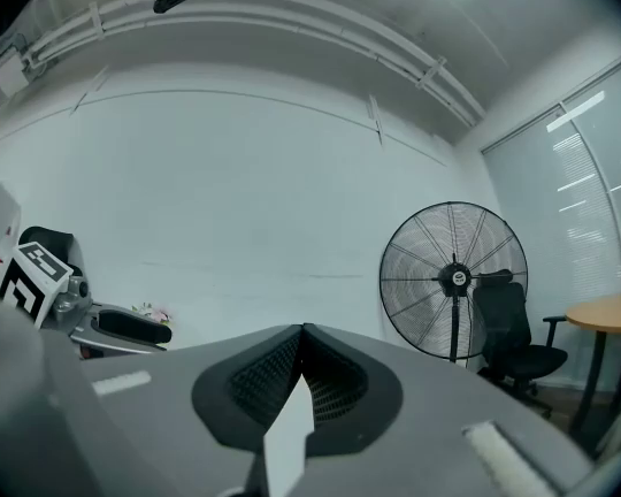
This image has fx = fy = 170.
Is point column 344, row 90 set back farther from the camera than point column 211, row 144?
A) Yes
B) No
A
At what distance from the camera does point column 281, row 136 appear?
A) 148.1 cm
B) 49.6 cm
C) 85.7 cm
C
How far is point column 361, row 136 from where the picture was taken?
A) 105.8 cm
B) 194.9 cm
A
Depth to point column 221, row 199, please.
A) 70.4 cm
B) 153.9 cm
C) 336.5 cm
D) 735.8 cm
A
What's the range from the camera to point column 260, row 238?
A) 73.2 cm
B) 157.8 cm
A
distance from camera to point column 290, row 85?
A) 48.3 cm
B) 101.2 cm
B
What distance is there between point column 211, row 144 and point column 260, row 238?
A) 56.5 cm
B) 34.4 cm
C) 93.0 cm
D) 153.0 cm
A
